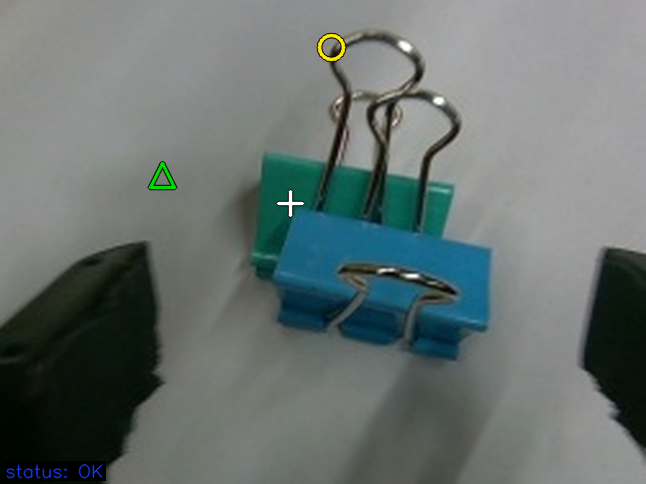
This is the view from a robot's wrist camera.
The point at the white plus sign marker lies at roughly 12.3 cm from the camera.
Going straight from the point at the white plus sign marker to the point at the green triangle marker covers 4.1 cm.
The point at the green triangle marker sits 14.4 cm from the camera.
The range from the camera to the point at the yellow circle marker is 15.6 cm.
